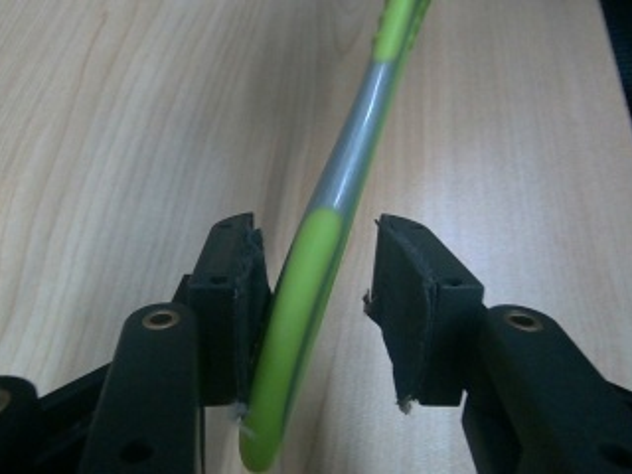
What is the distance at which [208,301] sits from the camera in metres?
0.068

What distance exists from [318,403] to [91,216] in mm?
113

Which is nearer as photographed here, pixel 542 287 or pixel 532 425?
pixel 532 425

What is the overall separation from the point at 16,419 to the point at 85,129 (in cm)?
16.6

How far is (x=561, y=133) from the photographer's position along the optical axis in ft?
0.630

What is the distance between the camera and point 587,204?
0.579ft

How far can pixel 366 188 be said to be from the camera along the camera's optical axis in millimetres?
176

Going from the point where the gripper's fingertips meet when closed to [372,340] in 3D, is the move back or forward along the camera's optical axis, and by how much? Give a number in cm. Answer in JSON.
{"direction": "forward", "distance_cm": 3.4}

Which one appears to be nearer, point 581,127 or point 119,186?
point 119,186

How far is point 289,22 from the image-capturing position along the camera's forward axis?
0.219m

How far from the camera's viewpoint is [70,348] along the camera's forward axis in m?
0.141

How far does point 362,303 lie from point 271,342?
88mm

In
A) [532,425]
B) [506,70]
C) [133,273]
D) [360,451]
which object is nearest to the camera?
[532,425]

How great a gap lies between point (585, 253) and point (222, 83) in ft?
0.546

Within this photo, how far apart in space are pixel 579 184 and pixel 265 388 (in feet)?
0.543

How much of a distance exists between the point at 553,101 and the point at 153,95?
0.182 m

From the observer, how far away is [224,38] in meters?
0.212

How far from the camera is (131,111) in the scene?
19.0 cm

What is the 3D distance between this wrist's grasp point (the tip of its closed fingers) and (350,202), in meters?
0.038

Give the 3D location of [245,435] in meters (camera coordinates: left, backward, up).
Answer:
(0.011, -0.068, -0.032)

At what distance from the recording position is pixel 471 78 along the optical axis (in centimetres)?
20.5

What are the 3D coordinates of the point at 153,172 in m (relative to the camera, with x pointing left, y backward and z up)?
(0.069, -0.175, 0.027)

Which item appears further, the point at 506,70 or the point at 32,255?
the point at 506,70

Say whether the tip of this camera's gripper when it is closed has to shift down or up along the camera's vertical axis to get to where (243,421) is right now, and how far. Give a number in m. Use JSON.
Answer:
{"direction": "down", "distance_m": 0.022}

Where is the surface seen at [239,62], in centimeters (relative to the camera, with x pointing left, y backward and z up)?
(3.7, -20.5, 8.5)

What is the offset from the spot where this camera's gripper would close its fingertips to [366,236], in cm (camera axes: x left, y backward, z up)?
(-2.0, -5.2, 0.8)

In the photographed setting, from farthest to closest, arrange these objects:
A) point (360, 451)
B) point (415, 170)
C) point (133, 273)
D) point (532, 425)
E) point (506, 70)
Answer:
point (506, 70) > point (415, 170) > point (133, 273) > point (360, 451) > point (532, 425)
